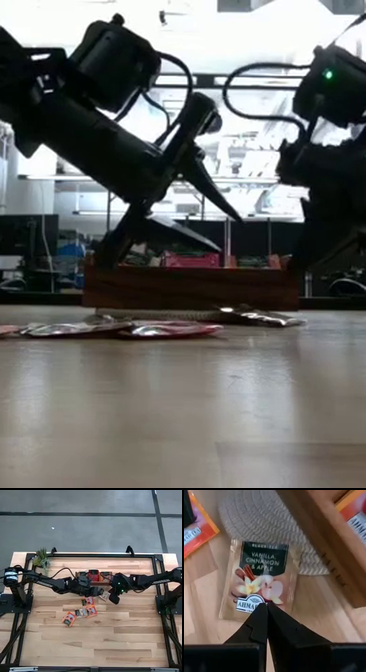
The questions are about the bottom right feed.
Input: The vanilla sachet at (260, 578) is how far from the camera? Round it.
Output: about 15 centimetres
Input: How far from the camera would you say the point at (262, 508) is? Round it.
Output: about 17 centimetres
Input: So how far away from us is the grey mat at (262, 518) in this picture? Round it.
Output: about 17 centimetres
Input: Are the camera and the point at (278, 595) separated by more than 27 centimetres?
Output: nope
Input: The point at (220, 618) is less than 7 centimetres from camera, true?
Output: nope
